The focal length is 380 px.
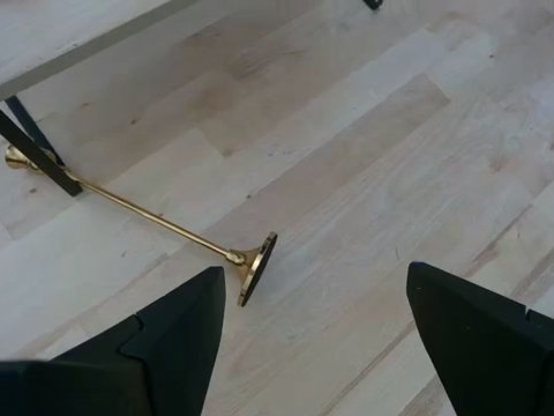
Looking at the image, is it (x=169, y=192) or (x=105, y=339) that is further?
(x=169, y=192)

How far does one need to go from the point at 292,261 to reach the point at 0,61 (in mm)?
261

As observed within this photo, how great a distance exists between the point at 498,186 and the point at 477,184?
0.081ft

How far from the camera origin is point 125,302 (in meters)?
0.325

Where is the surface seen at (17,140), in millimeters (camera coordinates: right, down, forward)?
(-173, -45, 249)

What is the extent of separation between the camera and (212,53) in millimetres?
413

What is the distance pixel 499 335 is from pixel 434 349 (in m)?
0.027

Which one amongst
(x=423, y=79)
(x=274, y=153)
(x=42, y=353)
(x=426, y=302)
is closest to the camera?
(x=426, y=302)

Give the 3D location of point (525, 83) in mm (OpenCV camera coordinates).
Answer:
(307, -153, 457)

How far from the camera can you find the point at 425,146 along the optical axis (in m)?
0.411

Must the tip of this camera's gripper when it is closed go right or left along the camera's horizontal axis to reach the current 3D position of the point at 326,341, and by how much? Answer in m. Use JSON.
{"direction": "right", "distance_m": 0.034}

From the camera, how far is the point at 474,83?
0.447 meters

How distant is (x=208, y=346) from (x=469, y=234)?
36.6 cm

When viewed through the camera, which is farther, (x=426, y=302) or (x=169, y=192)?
(x=169, y=192)

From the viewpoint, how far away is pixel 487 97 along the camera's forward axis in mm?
443

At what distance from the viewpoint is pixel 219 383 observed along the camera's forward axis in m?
0.315

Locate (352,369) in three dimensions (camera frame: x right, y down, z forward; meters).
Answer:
(0.068, 0.144, 0.331)

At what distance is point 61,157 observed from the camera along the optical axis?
1.171 feet

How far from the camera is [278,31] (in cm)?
43.3

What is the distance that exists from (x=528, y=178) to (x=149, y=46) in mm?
444

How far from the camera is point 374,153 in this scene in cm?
40.1

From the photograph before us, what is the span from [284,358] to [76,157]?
0.889 feet

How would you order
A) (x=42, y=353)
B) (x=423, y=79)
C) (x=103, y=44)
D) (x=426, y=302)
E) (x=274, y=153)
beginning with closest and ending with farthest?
(x=426, y=302) → (x=103, y=44) → (x=42, y=353) → (x=274, y=153) → (x=423, y=79)

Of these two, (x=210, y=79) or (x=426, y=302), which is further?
(x=210, y=79)

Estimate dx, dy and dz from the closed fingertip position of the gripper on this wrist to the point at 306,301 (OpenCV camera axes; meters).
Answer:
(0.017, 0.066, 0.235)

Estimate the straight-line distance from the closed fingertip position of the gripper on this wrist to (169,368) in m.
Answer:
0.052

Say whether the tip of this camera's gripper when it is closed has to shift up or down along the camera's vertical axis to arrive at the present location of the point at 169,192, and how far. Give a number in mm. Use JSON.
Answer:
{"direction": "up", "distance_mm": 35}
